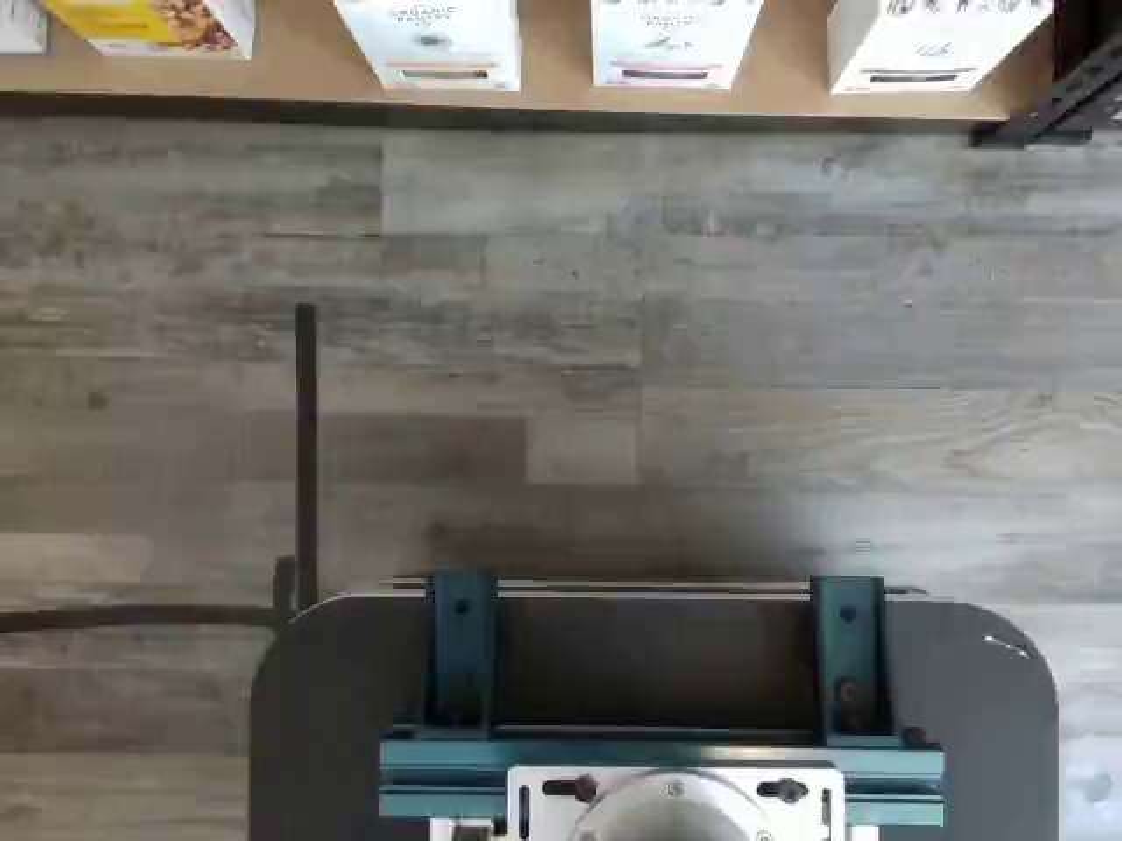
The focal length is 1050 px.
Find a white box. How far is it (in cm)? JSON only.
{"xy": [889, 44], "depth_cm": 79.9}
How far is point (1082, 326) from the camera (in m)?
0.983
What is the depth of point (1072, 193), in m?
0.988
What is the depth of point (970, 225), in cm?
98.9
